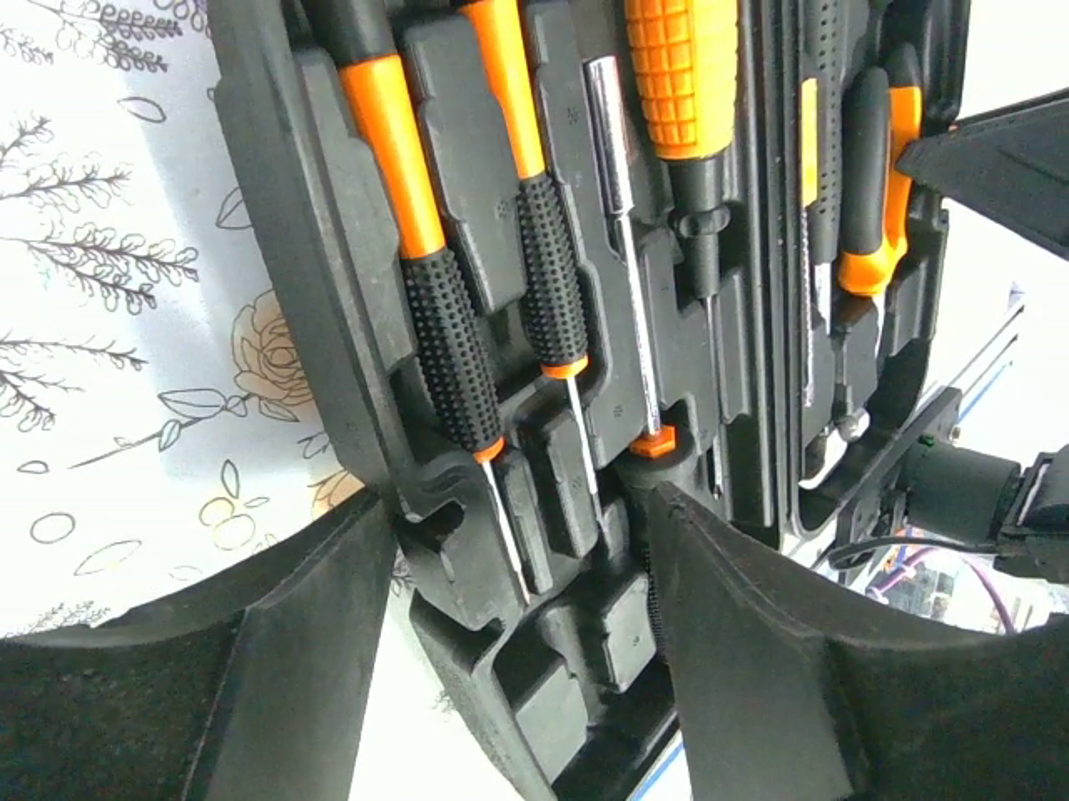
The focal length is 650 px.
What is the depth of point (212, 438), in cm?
12.9
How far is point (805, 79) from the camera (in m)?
0.21
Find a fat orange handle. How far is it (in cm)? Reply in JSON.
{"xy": [685, 40], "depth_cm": 14.6}
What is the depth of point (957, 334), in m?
0.49
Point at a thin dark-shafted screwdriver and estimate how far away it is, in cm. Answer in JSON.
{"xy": [351, 29], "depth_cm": 9.9}
